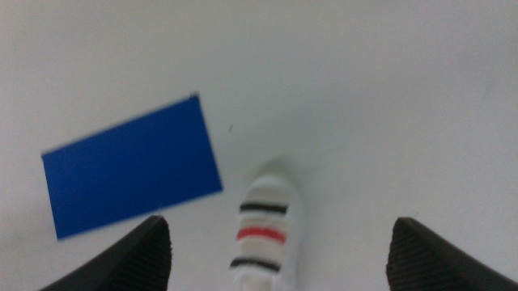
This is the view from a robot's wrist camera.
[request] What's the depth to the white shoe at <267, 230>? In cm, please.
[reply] Approx. 27.5 cm.
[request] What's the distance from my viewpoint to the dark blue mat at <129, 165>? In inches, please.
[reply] Approx. 14.7 in.
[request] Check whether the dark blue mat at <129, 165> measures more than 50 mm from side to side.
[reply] Yes.
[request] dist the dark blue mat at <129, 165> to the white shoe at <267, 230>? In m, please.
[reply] Approx. 0.175 m.
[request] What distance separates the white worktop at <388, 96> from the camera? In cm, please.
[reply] Approx. 29.4 cm.
